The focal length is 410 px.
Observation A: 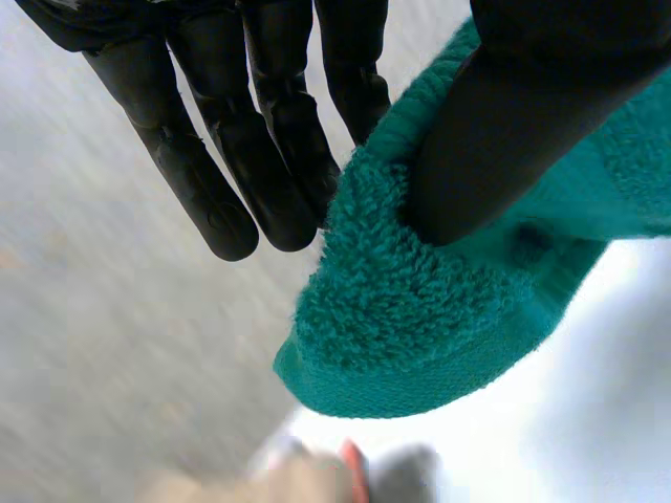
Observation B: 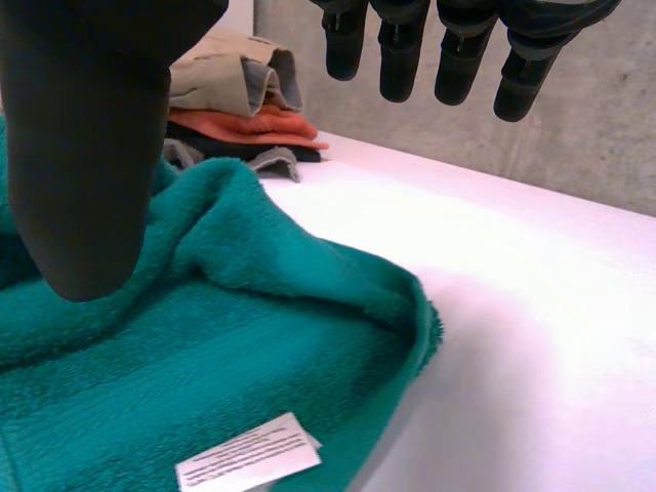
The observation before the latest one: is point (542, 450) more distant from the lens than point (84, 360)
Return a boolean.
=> false
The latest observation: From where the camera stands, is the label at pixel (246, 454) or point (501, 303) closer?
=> label at pixel (246, 454)
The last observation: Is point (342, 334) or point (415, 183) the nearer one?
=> point (342, 334)
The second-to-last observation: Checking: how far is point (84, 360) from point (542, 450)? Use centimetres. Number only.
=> 54.2
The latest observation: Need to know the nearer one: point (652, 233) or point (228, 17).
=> point (652, 233)
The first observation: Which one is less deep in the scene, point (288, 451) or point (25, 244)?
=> point (288, 451)
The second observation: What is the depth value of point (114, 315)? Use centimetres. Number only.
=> 20.3
